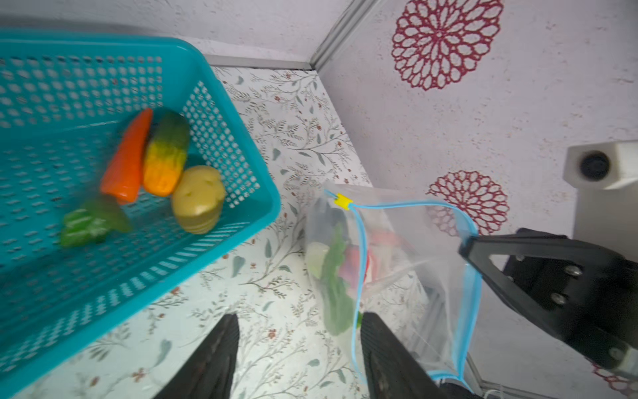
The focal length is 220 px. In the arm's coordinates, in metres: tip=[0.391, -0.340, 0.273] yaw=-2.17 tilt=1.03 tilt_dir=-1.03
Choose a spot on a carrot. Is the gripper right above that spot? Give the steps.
Carrot: at (130, 159)
Spot straight below the gripper: (181, 313)
Offset right in the image ≈ -0.100 m
Offset up in the image ≈ 0.169 m
Image right, in the arm's axes = (cos(yaw), sin(yaw)) = (cos(-2.17), sin(-2.17)) = (-0.564, -0.826)
Image up, in the arm's axes = (-sin(yaw), cos(yaw)) = (0.826, -0.564)
Move = offset right × image right + offset up × image up = -0.100 × (-0.564, -0.826) + 0.169 × (0.826, -0.564) = (0.196, -0.013) m
New position = tip + move = (0.391, -0.340) + (0.196, -0.013) = (0.587, -0.353) m
Length of the move = √(0.196² + (-0.013)²) = 0.196 m
Lined up (within 0.02 m)? 0.196 ≥ 0.02, so no
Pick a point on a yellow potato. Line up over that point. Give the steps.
Yellow potato: at (198, 199)
Spot straight below the gripper: (181, 313)
Offset right in the image ≈ -0.014 m (as if seen from straight overhead; perspective puts the point's pixel right of the landing spot)
Offset up in the image ≈ 0.131 m
Image right, in the arm's axes = (cos(yaw), sin(yaw)) = (cos(-2.17), sin(-2.17)) = (-0.564, -0.826)
Image up, in the arm's axes = (-sin(yaw), cos(yaw)) = (0.826, -0.564)
Move = offset right × image right + offset up × image up = -0.014 × (-0.564, -0.826) + 0.131 × (0.826, -0.564) = (0.116, -0.062) m
New position = tip + move = (0.391, -0.340) + (0.116, -0.062) = (0.507, -0.402) m
Length of the move = √(0.116² + (-0.062)²) = 0.132 m
Lined up before the move (within 0.02 m)? 0.132 ≥ 0.02, so no
